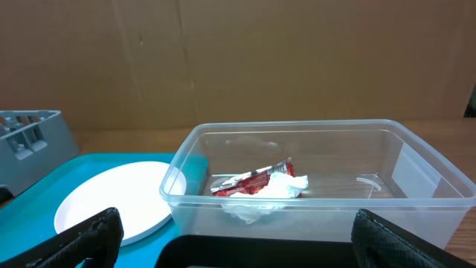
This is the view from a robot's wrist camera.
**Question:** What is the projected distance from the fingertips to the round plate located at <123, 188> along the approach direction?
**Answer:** ~0.262 meters

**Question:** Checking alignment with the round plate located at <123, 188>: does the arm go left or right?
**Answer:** left

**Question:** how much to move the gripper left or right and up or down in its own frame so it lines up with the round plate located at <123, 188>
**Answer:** left 0.195 meters, then down 0.187 meters

